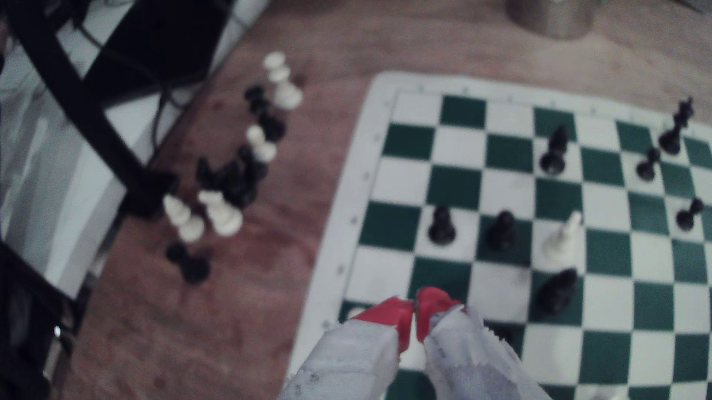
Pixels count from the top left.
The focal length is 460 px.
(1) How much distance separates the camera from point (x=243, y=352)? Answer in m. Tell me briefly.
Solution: 0.258 meters, roughly.
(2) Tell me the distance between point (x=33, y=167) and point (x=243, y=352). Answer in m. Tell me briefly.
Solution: It comes to 0.355 meters.
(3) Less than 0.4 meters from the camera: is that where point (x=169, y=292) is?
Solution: yes
